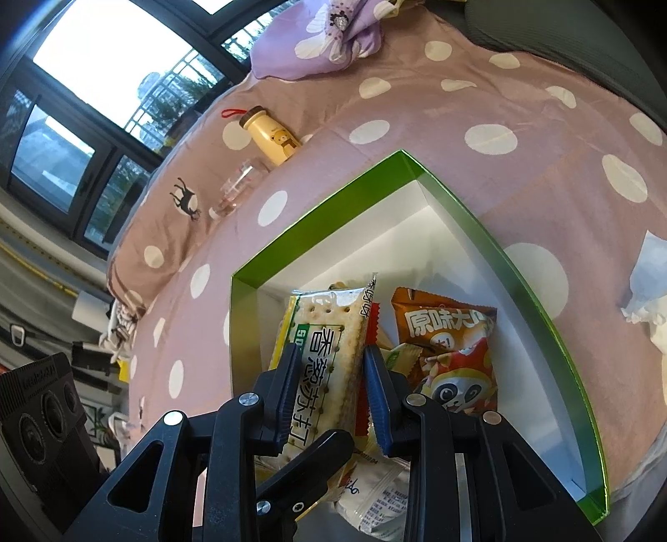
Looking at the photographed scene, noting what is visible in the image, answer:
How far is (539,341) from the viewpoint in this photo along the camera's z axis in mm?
97

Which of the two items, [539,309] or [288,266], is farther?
[288,266]

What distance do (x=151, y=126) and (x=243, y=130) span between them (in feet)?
2.907

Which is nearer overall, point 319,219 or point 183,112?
point 319,219

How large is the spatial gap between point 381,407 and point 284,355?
0.047 metres

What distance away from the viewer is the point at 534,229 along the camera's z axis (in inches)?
6.42

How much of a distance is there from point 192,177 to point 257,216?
0.255m

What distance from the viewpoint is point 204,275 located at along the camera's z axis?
45.3cm

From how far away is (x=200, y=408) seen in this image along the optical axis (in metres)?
0.305

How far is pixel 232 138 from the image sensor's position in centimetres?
47.1

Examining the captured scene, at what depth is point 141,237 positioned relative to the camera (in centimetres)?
55.6

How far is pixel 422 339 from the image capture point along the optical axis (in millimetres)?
133

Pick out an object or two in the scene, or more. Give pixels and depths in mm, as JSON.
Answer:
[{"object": "white packet", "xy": [375, 500], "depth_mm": 106}, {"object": "box", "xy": [502, 272], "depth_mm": 116}, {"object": "orange panda snack bag", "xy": [450, 346], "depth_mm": 121}]

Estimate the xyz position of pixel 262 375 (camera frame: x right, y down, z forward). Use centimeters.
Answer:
(-2.7, 3.6, 9.5)

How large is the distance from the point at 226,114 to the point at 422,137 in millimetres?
399

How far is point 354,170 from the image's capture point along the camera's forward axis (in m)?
0.320

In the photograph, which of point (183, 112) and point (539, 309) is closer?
point (539, 309)

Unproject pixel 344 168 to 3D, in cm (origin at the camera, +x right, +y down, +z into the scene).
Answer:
(1.9, -16.1, 33.2)
